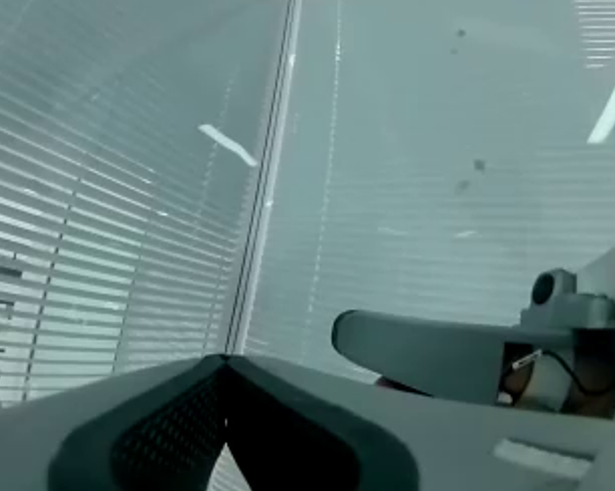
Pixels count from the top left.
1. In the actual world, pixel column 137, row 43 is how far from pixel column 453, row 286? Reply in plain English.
Straight-line distance, pixel column 137, row 43 to pixel column 453, row 286: 69.1 centimeters.
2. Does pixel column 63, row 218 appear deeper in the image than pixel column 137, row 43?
no
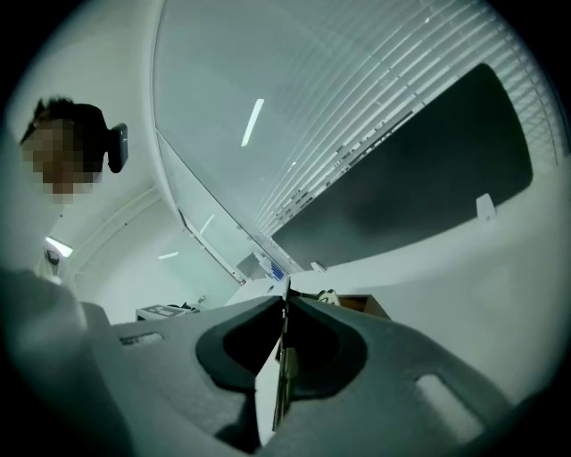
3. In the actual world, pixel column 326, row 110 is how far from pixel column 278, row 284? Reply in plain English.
Straight-line distance, pixel column 326, row 110 to pixel column 278, row 284: 78.1 centimeters.
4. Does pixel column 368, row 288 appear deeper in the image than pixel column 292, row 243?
no
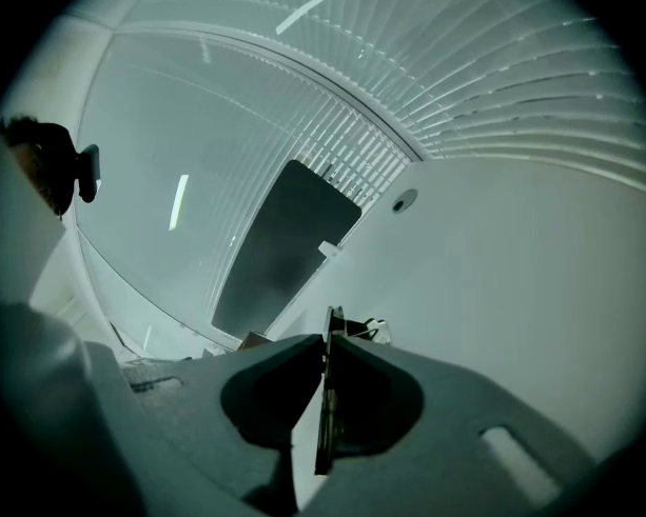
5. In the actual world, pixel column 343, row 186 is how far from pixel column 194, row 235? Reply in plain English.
Straight-line distance, pixel column 343, row 186 to pixel column 194, row 235: 51.0 centimeters.
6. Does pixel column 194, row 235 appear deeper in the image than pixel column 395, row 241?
yes
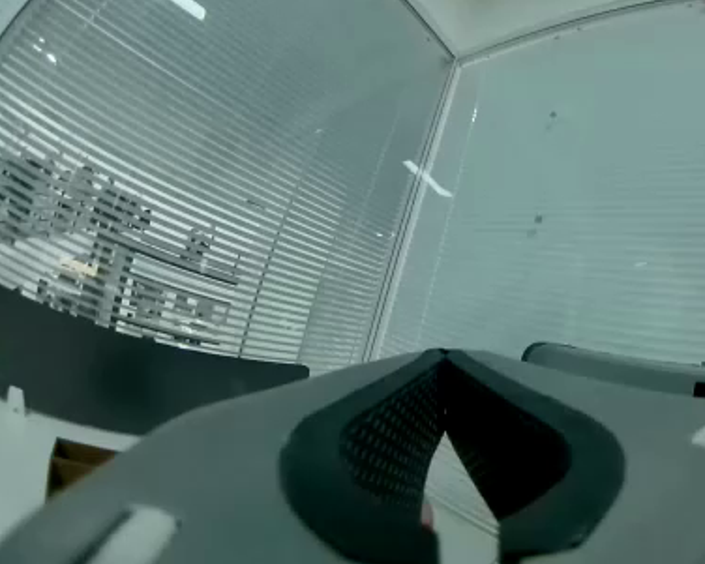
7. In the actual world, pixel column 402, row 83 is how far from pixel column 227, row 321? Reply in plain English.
Straight-line distance, pixel column 402, row 83 to pixel column 227, row 321: 88.2 centimeters.
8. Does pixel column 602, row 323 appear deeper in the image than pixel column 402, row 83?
no
